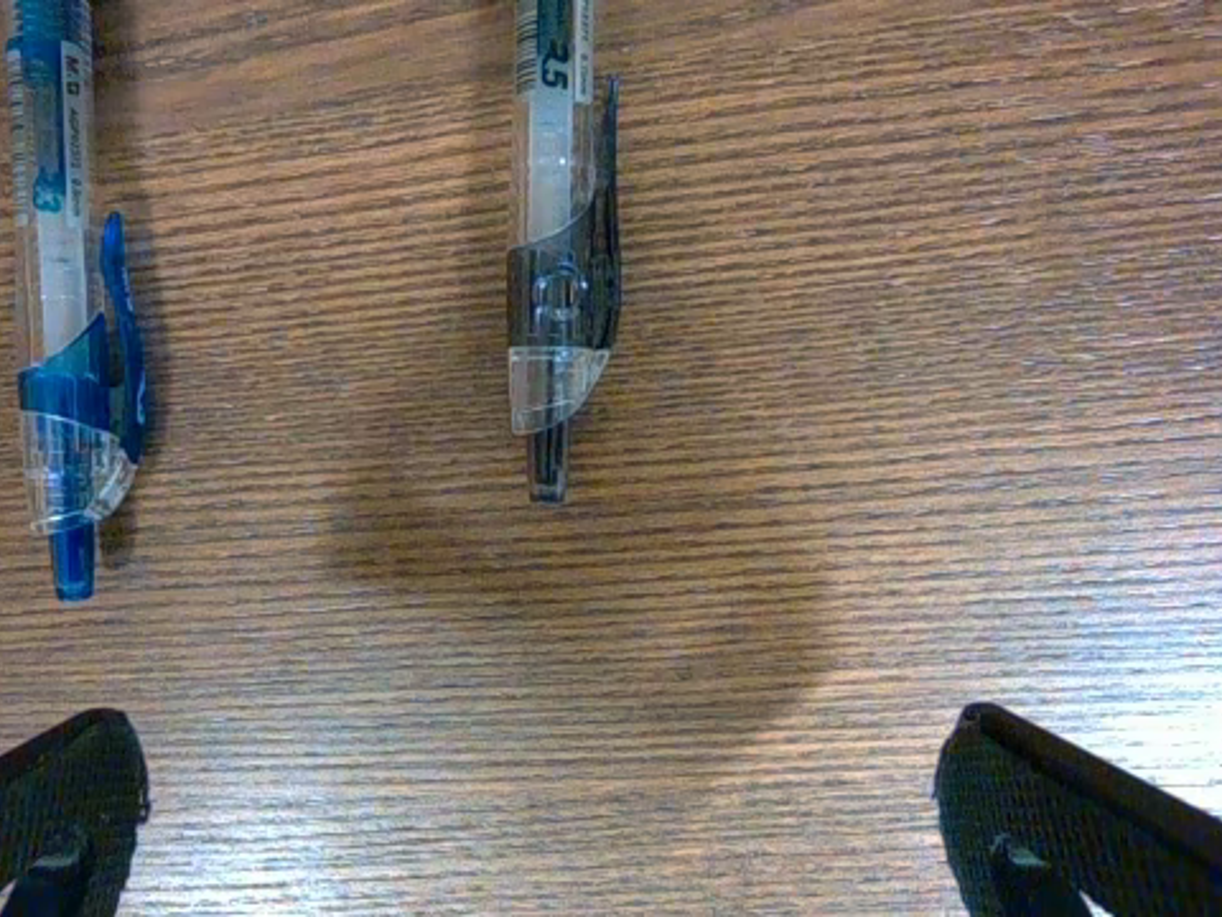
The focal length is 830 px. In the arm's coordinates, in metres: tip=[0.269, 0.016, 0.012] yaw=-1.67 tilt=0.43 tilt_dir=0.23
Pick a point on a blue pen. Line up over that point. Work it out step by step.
Blue pen: at (80, 411)
Spot straight below the gripper: (573, 691)
Offset right in the image ≈ -0.068 m
Offset up in the image ≈ 0.038 m
Image right, in the arm's axes = (cos(yaw), sin(yaw)) = (cos(-1.67), sin(-1.67)) = (-0.099, -0.995)
Image up, in the arm's axes = (-sin(yaw), cos(yaw)) = (0.995, -0.099)
Move = offset right × image right + offset up × image up = -0.068 × (-0.099, -0.995) + 0.038 × (0.995, -0.099) = (0.045, 0.064) m
New position = tip + move = (0.269, 0.016) + (0.045, 0.064) = (0.314, 0.080) m
Distance to move = √(0.045² + 0.064²) = 0.078 m
Lined up to begin with (within 0.02 m)? 0.078 ≥ 0.02, so no
